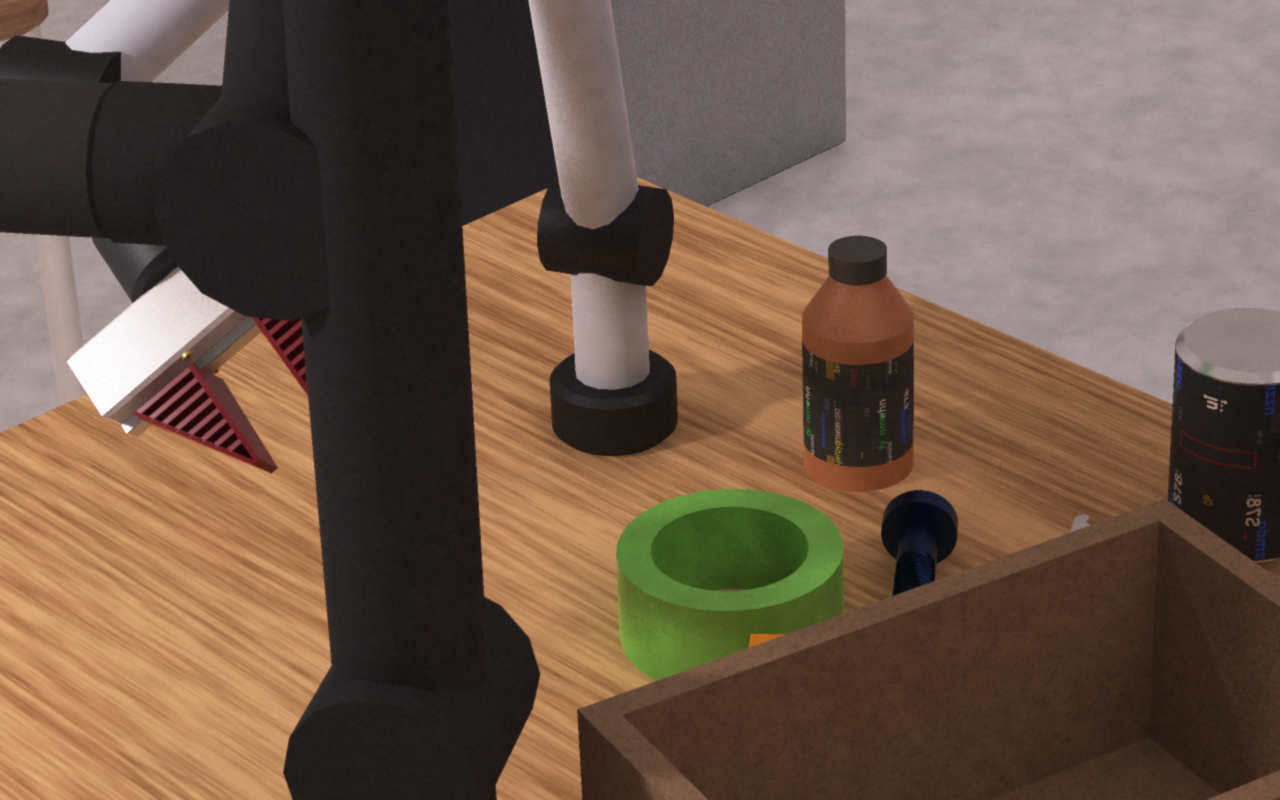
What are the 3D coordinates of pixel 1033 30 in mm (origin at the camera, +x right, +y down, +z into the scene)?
(445, -418, 3767)

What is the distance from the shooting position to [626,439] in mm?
1762

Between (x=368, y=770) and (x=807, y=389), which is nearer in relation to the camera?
(x=368, y=770)

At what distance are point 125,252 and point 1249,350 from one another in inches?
21.58

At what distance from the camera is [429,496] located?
125.9cm

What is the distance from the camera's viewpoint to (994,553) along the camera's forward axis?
5.492 feet

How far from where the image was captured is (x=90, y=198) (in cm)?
123.7

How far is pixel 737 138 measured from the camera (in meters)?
3.401

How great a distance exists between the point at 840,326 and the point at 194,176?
21.70 inches

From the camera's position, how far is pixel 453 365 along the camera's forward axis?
124.3cm

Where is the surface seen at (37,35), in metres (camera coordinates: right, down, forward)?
(-0.503, -0.304, 2.779)

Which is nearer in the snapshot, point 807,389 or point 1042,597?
point 1042,597

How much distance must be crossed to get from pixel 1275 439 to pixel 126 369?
558 millimetres

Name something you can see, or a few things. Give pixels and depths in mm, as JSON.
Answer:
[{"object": "bottle", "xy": [858, 373], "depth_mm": 1695}]

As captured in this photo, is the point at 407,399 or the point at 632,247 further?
the point at 632,247

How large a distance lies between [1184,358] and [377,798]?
20.24 inches

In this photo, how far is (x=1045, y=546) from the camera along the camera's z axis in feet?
4.774

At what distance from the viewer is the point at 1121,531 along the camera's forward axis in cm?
146.3
